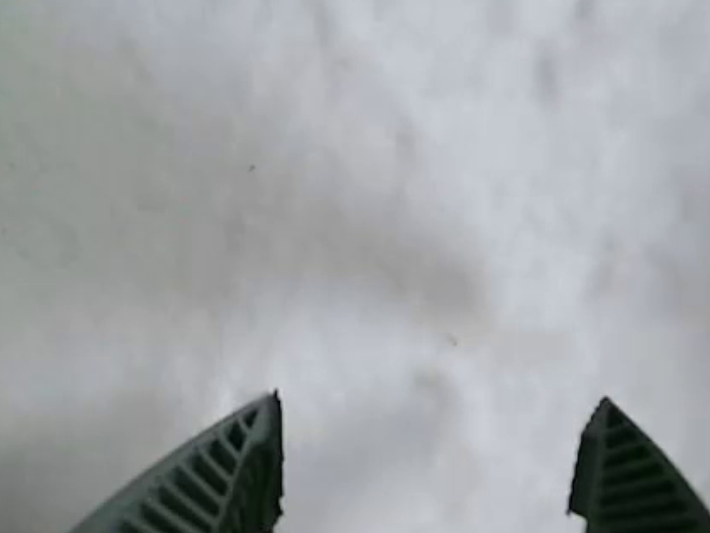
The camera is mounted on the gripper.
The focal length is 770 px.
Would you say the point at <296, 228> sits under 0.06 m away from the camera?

No

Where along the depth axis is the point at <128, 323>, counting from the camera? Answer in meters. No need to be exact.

About 0.15 m

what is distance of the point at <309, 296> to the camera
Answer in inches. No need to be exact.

About 6 in

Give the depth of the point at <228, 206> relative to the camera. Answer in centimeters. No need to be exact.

About 14 cm

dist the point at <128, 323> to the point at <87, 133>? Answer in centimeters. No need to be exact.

About 4 cm

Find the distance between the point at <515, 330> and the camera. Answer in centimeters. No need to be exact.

About 15 cm

